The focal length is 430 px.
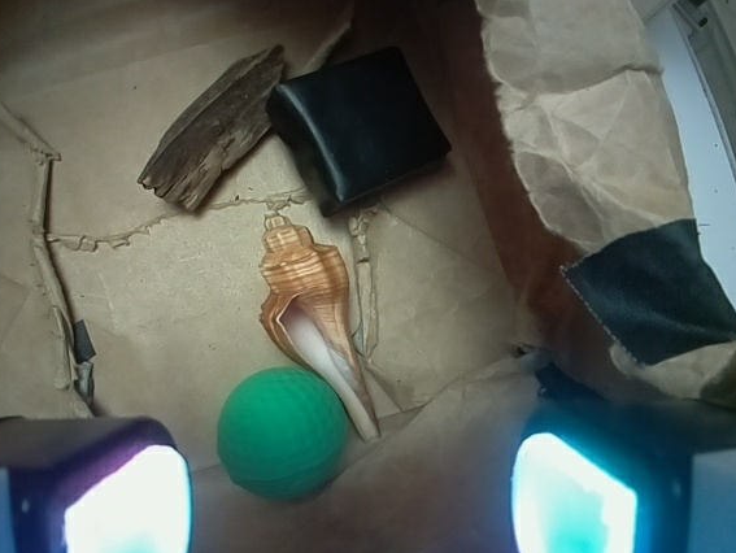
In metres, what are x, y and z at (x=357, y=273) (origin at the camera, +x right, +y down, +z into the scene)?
(-0.004, -0.001, 0.156)

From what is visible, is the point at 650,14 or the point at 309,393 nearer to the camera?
the point at 309,393

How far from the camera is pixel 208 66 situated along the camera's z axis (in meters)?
0.15

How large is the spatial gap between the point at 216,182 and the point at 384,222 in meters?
0.06

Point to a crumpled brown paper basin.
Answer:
[564, 146]

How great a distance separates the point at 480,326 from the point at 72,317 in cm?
14.8

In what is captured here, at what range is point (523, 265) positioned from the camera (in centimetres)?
15.3

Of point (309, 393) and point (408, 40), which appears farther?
point (408, 40)

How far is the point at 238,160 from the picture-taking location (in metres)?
0.15

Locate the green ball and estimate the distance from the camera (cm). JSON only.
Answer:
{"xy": [284, 435], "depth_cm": 11.9}

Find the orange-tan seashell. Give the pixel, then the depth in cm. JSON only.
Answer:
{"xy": [308, 314], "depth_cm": 13.4}

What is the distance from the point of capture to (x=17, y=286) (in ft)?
0.45

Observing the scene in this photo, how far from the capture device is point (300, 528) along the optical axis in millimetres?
145

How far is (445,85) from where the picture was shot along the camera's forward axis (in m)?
0.16

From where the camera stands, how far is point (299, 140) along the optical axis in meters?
0.14

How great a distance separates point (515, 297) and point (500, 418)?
0.04 metres

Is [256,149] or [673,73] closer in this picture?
[256,149]

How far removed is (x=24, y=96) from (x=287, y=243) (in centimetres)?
11.8

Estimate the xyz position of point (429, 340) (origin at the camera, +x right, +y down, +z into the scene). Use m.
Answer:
(0.022, 0.024, 0.158)

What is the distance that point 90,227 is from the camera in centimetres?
14.4
